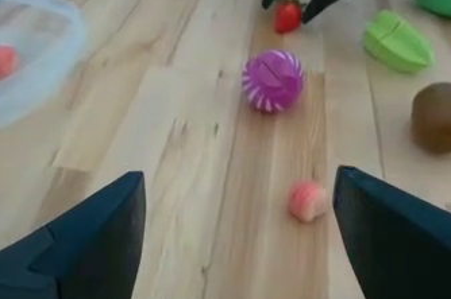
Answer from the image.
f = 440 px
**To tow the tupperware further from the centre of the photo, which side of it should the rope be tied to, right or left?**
left

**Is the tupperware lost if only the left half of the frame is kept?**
no

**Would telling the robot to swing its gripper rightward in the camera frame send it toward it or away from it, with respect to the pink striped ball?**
toward it

